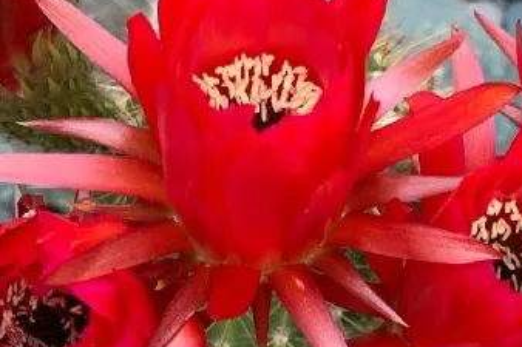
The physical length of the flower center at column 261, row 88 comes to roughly 2.5cm.
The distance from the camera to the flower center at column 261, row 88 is 38.9cm.
